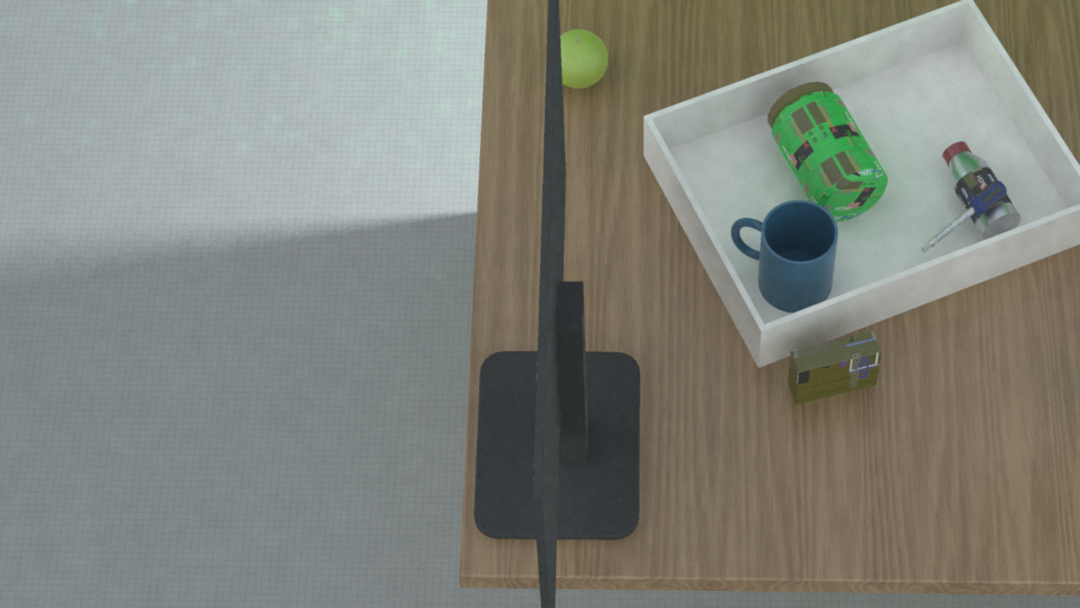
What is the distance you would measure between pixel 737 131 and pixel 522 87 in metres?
0.251

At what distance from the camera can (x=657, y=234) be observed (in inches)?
116.41

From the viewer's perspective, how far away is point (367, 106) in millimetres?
3949

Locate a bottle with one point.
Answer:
[973,180]

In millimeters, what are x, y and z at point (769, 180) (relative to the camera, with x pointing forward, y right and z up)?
(2986, 254, 137)

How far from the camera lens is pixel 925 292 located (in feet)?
9.440

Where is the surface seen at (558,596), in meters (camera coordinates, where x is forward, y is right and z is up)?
(3.525, 0.024, -0.382)

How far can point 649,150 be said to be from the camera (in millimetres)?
2976

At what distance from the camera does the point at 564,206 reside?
112.10 inches

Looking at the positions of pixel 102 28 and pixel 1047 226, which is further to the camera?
pixel 102 28

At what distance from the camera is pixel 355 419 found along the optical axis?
3674 mm

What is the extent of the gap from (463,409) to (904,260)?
922 millimetres

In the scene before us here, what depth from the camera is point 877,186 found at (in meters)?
2.914

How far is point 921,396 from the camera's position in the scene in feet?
9.317

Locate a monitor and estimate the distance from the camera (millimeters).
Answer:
(568, 407), 2697 millimeters

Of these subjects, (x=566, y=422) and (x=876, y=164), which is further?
(x=876, y=164)

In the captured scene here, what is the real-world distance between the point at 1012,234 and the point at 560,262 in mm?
494

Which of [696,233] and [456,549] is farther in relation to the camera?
[456,549]

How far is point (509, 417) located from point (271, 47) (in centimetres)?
133.4
